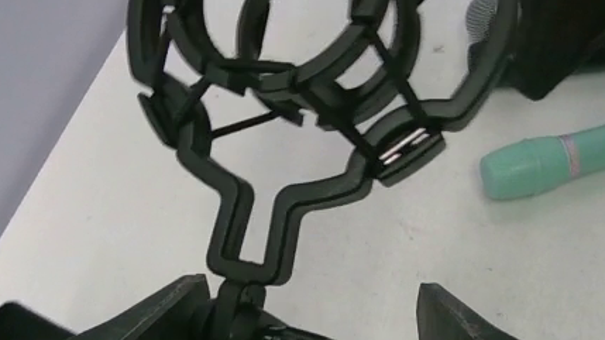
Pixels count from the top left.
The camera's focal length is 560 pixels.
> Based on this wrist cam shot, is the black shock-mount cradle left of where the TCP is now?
Yes.
